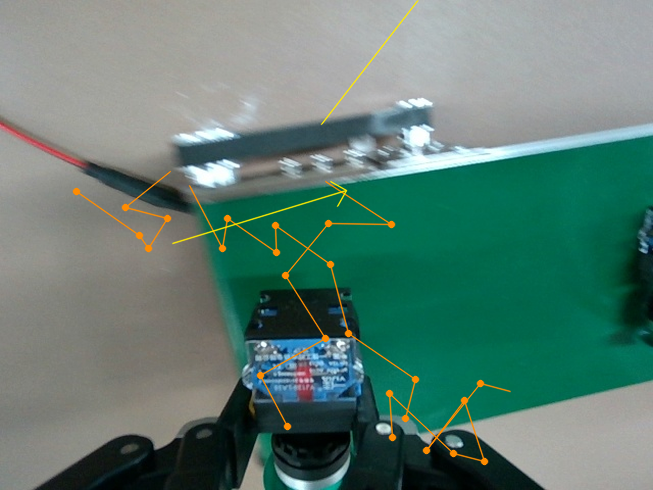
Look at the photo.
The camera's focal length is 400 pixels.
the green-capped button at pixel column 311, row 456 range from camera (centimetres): 13
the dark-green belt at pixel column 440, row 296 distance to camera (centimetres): 20
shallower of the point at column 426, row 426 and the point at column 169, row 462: point at column 169, row 462
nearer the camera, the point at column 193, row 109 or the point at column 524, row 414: point at column 193, row 109
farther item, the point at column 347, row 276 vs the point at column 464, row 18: point at column 464, row 18
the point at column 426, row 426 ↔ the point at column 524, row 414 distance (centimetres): 16
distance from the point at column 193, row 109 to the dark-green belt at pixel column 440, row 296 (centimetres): 16
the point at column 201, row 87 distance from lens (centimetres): 21
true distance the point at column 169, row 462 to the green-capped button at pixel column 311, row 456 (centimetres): 5
